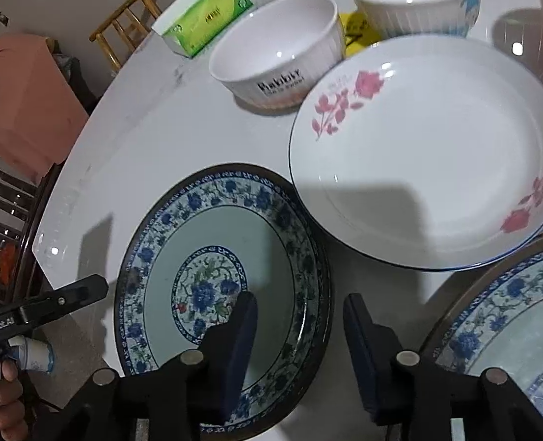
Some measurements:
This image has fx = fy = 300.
1. Say the depth of point (521, 327).
1. 13 mm
2. 101 mm
3. 26 mm
4. 51 mm
2
2. Is point (171, 40) more remote from the camera than point (292, 104)?
1. No
2. Yes
2
3. closer to camera: point (502, 44) or point (485, 262)?
1. point (502, 44)
2. point (485, 262)
2
4. How far away does point (479, 36) sit from the point where this was shot?
1. 88 mm
2. 177 mm
2
5. For this image, determine the depth of point (506, 120).
1. 66 mm
2. 139 mm
3. 96 mm
2
6. How long would a straight line from point (506, 120) to point (171, 40) be?
1. 56 mm
2. 460 mm
3. 228 mm
4. 113 mm
2
7. What's the spatial distance between point (485, 262) and point (479, 36)?
1. 67 mm
2. 119 mm
3. 211 mm
4. 374 mm
3
